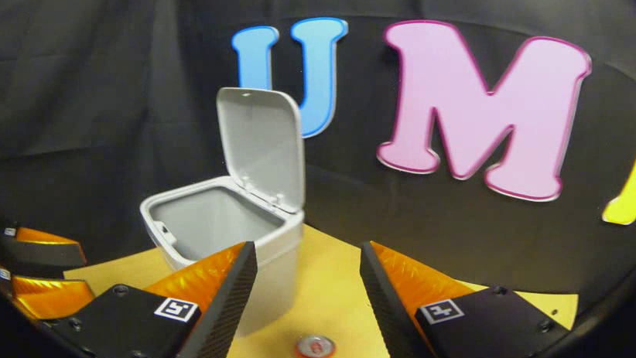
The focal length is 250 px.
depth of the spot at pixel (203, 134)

I'd estimate 840 millimeters.

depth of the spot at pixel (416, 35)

I'd estimate 333 millimeters.

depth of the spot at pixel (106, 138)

I'd estimate 620 millimeters.

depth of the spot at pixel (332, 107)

I'd estimate 498 millimeters.

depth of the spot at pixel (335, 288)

I'd estimate 564 millimeters.

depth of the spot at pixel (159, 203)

I'd estimate 357 millimeters.

